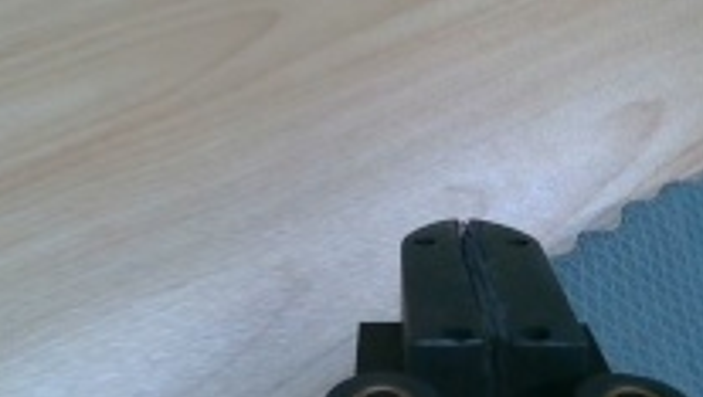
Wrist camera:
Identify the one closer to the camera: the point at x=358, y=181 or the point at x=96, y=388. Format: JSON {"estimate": "point at x=96, y=388"}
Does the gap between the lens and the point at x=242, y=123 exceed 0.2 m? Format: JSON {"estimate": false}
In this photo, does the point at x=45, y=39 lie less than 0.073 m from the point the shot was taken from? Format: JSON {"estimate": false}
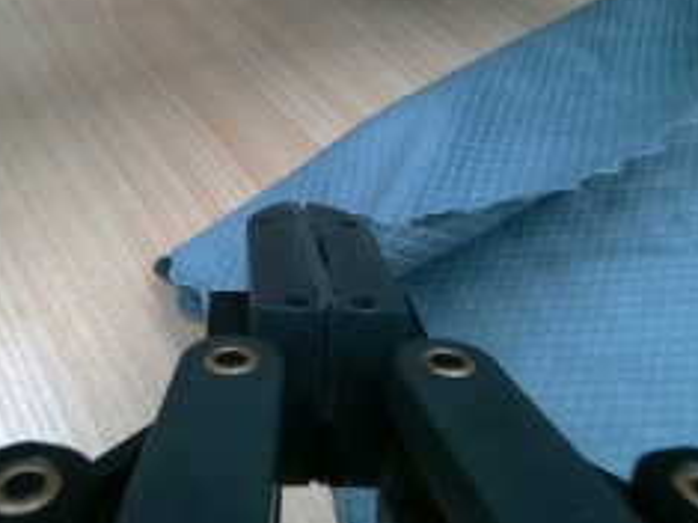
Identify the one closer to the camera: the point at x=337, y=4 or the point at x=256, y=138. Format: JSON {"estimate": "point at x=256, y=138"}
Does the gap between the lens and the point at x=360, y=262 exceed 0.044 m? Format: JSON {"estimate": true}
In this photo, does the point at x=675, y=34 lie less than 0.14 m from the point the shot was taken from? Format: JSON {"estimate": false}
